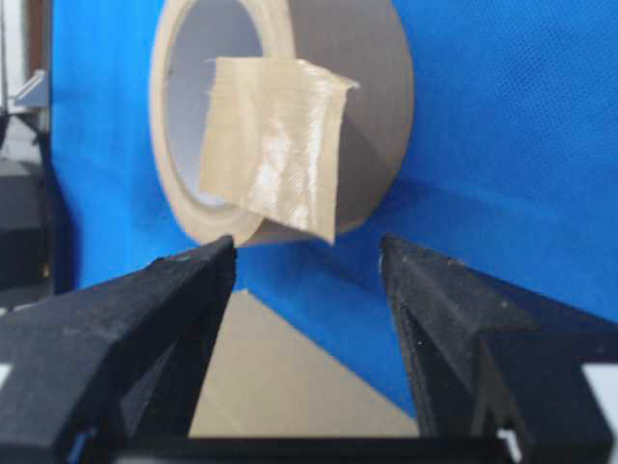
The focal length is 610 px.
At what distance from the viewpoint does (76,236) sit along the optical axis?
1.519ft

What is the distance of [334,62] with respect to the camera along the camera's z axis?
173 millimetres

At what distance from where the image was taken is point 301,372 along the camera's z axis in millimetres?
215

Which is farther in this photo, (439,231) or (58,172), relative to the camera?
(58,172)

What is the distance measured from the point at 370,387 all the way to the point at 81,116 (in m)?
0.31

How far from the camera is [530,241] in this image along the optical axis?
0.17 meters

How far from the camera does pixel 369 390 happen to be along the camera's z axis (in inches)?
8.28

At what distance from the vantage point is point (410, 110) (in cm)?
19.5

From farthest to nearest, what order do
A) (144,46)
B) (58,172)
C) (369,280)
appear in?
(58,172) → (144,46) → (369,280)

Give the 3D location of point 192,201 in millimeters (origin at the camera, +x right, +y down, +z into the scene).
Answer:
(-38, -9, 223)

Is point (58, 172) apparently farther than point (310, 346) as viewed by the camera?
Yes

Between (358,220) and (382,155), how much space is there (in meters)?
0.03

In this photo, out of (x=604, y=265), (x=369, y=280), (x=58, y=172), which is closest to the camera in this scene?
(x=604, y=265)

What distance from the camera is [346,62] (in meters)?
0.18

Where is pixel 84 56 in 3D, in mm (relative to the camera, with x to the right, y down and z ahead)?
(-147, -117, 420)

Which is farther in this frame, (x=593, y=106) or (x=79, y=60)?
(x=79, y=60)

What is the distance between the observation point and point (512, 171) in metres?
0.17

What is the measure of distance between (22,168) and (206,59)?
34.4 cm

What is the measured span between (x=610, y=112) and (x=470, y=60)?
4.5 cm

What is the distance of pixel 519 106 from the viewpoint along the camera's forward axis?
165mm

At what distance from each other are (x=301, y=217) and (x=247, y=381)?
0.07 metres

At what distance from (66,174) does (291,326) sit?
294 millimetres

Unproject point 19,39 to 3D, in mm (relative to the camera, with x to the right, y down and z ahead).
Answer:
(-227, -153, 499)
